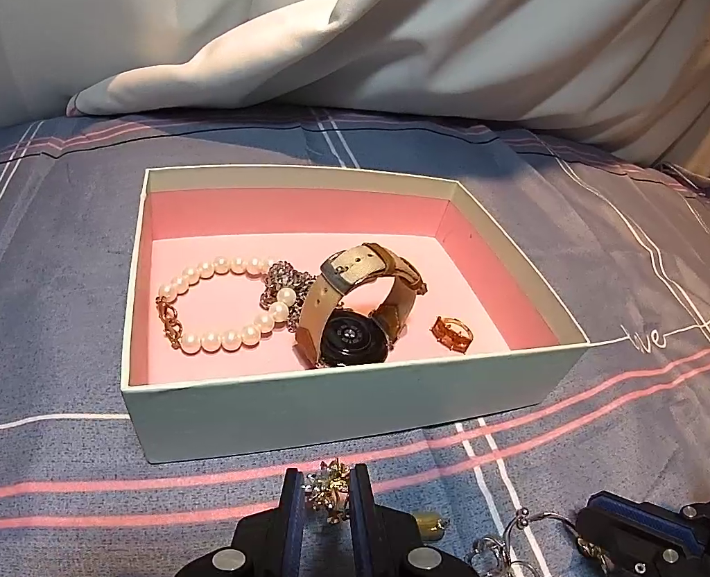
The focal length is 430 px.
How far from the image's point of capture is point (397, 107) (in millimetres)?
428

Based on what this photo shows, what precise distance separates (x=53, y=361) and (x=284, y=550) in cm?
15.9

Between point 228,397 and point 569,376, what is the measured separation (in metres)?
0.197

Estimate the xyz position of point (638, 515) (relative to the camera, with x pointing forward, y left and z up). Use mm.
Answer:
(129, -121, -86)

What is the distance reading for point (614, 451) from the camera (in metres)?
0.193

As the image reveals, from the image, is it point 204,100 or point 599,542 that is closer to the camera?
point 599,542

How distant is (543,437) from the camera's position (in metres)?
0.195

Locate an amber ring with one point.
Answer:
[451,334]

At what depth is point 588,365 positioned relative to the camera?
0.237 meters

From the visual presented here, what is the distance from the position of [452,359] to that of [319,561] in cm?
8.8

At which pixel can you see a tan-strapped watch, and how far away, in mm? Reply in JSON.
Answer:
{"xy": [353, 319], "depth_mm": 214}

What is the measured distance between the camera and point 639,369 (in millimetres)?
248

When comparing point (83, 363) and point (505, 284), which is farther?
point (505, 284)

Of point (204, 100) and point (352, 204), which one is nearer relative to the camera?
point (352, 204)

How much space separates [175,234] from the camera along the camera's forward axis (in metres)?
0.244

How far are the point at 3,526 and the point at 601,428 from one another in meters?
0.296

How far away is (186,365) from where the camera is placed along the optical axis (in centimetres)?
18.0

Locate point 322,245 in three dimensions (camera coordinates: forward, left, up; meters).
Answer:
(0.270, 0.020, 0.028)

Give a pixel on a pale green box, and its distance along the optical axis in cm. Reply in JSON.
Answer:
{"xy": [328, 406], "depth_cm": 14.7}

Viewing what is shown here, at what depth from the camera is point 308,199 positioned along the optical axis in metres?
0.260

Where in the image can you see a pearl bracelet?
(218, 312)
